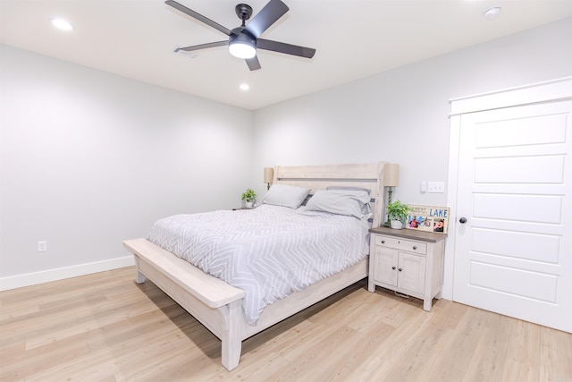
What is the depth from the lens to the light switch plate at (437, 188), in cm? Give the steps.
Edge pixels: (427, 187), (445, 187)
True size parallel to the image plane ≈ 20.4 cm
Apparent size = 445 − 427 = 18 px
Focal length ≈ 260 px
Distance = focal length × true size ÷ apparent size = 260 × 20.4 ÷ 18 = 294.7 cm
